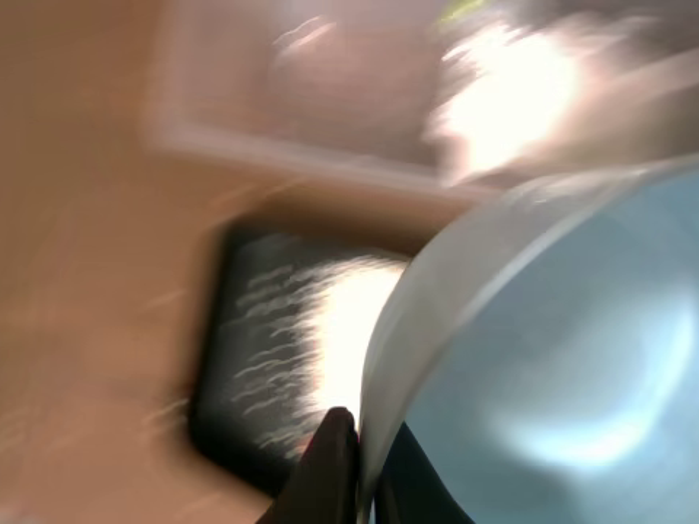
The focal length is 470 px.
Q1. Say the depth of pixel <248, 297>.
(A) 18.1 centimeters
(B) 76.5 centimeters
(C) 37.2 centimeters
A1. C

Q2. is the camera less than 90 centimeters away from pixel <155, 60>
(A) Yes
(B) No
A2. A

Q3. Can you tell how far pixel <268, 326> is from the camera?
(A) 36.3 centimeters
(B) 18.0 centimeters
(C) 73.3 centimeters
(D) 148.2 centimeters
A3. A

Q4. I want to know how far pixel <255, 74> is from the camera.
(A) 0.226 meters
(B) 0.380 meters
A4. B

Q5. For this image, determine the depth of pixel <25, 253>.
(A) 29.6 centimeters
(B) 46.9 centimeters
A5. B

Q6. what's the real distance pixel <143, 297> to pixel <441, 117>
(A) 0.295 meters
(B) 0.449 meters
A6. A

